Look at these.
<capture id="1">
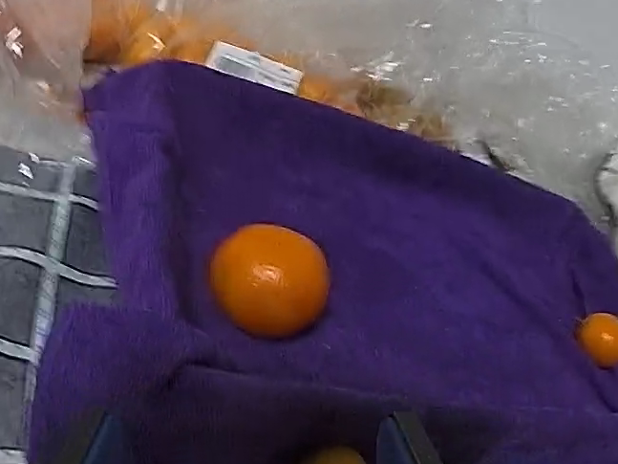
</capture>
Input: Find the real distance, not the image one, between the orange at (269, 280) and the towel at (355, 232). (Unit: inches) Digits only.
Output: 5
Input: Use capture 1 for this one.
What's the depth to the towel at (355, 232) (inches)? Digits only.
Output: 12
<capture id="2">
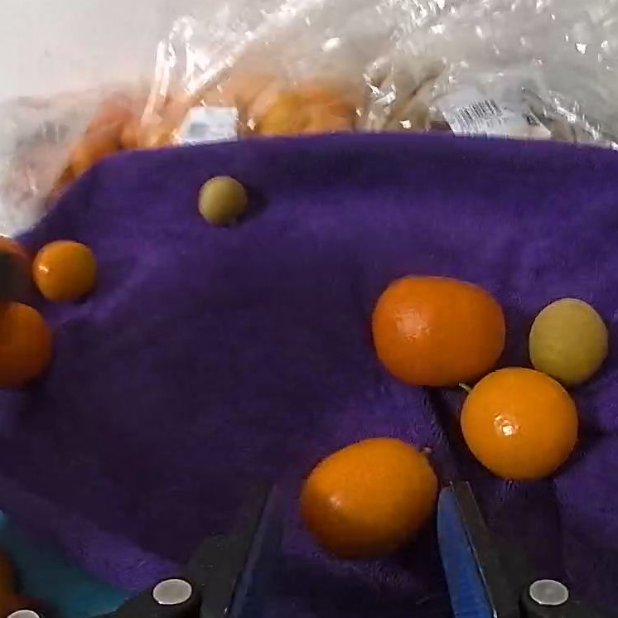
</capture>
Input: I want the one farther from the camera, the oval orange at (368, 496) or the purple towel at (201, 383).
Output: purple towel
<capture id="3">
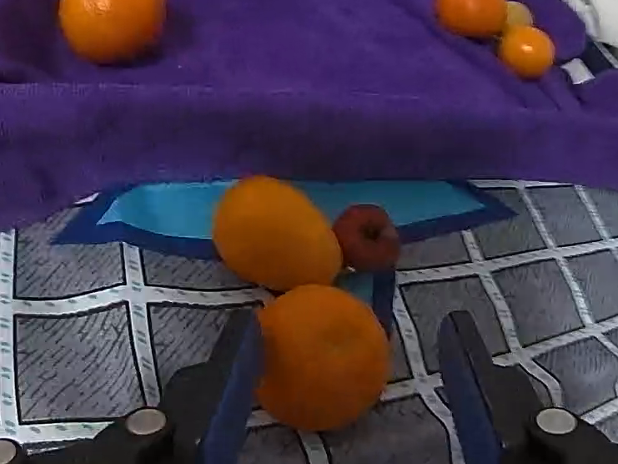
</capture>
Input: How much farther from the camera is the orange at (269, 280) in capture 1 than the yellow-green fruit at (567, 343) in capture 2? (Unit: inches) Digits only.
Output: 2
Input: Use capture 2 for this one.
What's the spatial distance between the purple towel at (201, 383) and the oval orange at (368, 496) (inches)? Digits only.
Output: 4
